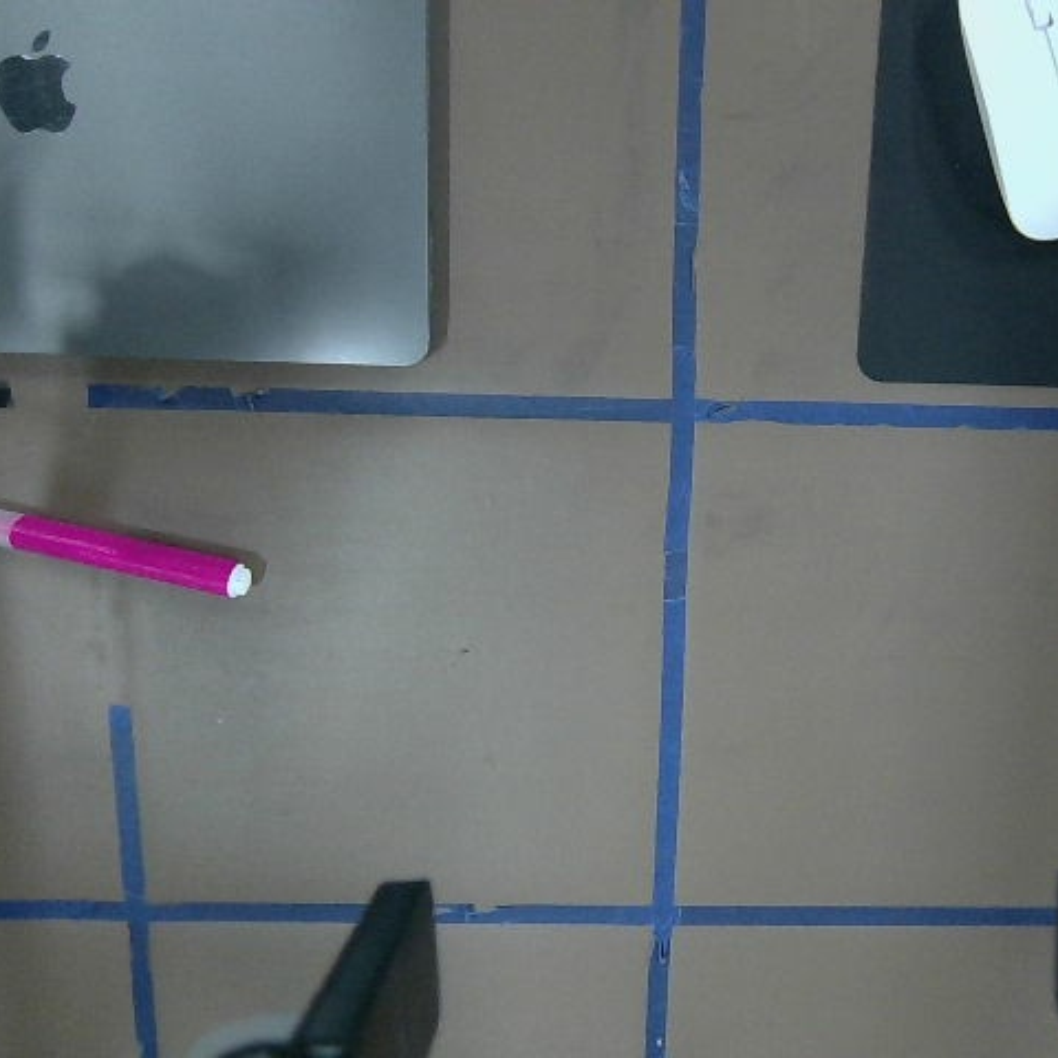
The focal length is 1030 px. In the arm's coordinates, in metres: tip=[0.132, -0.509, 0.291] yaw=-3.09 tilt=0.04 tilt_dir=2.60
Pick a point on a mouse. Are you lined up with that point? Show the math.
Mouse: pixel (1048, 65)
Spot straight below the gripper: (668, 569)
Error right in the picture ~ 0.148 m
Error up in the picture ~ 0.200 m
Picture right, in the arm's axes = (cos(yaw), sin(yaw)) = (cos(-3.09), sin(-3.09)) = (-0.999, -0.052)
Picture up, in the arm's axes = (-sin(yaw), cos(yaw)) = (0.052, -0.999)
Move = error right * picture right + error up * picture up = 0.148 * (-0.999, -0.052) + 0.200 * (0.052, -0.999) = (-0.137, -0.207) m
New position = tip + move = (0.132, -0.509) + (-0.137, -0.207) = (-0.005, -0.716) m
Length of the move = sqrt((-0.137)**2 + (-0.207)**2) = 0.248 m
Lined up (within 0.02 m)? 0.248 >= 0.02, so no
